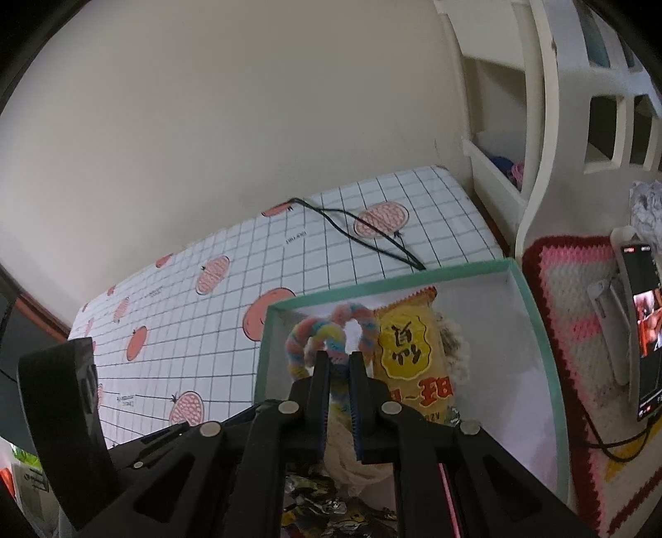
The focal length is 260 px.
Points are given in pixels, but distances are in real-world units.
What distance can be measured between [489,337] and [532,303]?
0.04 meters

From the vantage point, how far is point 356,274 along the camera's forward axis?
267mm

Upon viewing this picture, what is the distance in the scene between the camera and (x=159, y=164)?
0.35 meters

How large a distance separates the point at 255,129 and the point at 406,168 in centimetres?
26.9

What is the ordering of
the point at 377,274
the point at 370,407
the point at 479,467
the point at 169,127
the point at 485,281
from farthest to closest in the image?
the point at 169,127 → the point at 377,274 → the point at 485,281 → the point at 370,407 → the point at 479,467

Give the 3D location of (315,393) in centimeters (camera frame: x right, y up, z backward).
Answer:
(-0.7, -3.7, -8.8)

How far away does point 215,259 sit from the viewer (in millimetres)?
378

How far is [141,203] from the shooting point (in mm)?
403

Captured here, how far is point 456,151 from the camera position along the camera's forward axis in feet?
1.23

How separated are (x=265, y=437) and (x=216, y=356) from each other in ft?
0.78

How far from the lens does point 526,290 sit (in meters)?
0.16

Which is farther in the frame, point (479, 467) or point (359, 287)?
point (359, 287)

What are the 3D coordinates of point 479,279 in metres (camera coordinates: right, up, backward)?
(0.125, 0.010, -0.196)

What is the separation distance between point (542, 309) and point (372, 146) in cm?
35.1

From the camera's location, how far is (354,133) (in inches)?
14.03

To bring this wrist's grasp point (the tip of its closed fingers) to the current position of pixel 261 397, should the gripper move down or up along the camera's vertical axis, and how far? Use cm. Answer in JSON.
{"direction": "down", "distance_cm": 5.2}

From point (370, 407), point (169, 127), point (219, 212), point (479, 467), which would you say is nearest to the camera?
point (479, 467)

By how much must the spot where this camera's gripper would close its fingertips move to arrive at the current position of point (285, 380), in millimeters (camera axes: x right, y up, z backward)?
(-47, -45, -91)

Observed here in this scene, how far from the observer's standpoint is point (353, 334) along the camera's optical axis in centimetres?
22.4

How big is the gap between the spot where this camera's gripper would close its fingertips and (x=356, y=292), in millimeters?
102

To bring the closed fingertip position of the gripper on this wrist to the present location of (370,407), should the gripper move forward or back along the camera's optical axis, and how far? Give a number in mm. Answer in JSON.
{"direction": "back", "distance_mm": 51}

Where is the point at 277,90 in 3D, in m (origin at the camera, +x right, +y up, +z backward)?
(-0.088, 0.304, -0.289)

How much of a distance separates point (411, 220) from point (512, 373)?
20.2 centimetres

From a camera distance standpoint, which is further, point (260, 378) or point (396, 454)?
point (260, 378)

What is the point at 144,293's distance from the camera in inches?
16.54

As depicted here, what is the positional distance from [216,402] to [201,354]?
71mm

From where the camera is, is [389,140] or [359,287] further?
[389,140]
